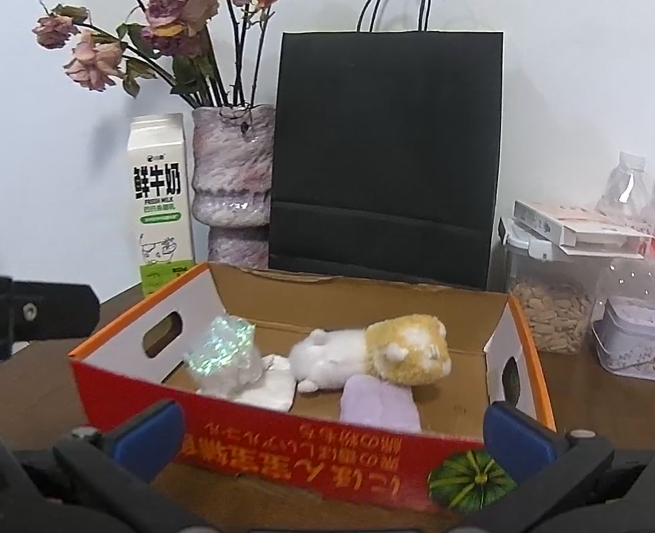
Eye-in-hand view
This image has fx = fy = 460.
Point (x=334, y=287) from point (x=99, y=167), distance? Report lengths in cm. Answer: about 57.4 centimetres
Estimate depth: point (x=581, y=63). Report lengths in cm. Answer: about 45.5 centimetres
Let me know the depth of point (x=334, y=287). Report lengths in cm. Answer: about 46.8 centimetres
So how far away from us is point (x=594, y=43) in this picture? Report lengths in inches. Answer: about 17.3 inches
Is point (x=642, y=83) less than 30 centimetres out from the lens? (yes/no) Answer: no
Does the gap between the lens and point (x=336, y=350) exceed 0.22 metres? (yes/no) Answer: yes
